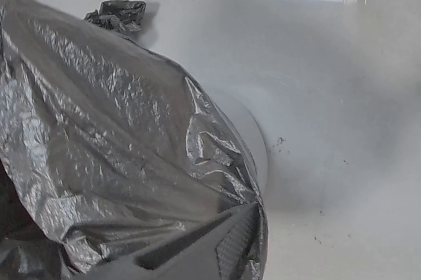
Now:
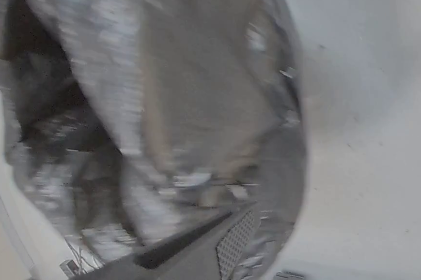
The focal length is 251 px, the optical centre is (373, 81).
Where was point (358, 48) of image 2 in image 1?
[321, 138]
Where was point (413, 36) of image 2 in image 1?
[378, 123]
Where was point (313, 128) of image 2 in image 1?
[279, 220]
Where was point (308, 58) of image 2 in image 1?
[271, 149]
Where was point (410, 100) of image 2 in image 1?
[379, 189]
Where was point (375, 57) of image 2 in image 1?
[339, 147]
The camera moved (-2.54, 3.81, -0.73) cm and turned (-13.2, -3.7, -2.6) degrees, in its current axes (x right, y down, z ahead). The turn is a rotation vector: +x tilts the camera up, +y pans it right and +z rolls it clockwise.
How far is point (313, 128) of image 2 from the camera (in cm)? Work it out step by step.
Match in image 1: (279, 220)
Lens distortion: too large to triangulate
Depth ≈ 33.0 cm
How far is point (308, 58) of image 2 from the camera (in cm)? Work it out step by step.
Match in image 1: (271, 149)
Lens distortion: too large to triangulate
Depth ≈ 31.2 cm
